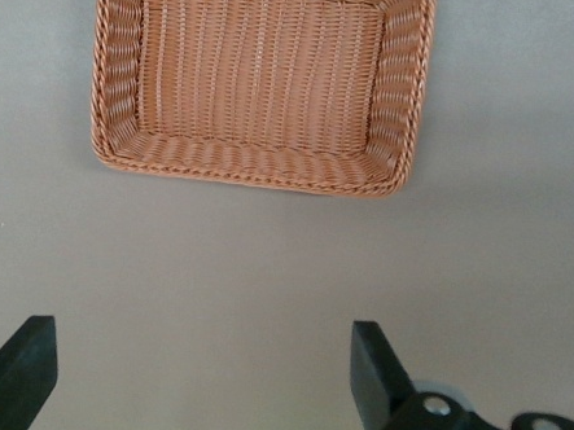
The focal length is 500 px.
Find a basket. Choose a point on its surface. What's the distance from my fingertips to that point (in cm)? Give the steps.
Where the fingertips would meet: pixel (204, 348), depth ≈ 16.4 cm
Basket: pixel (262, 65), depth ≈ 51.7 cm
Ahead = object depth - fingertip depth = 51.7 - 16.4 = 35.3 cm
Right of the fingertips ≈ 3.8 cm
Down from the fingertips ≈ -15.8 cm
Total distance = sqrt(ahead^2 + right^2 + down^2) = sqrt(35.3^2 + 3.8^2 + (-15.8)^2) = 38.9 cm
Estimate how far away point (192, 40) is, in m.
0.513
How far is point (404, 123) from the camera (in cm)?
47.7
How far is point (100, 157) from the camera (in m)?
0.484
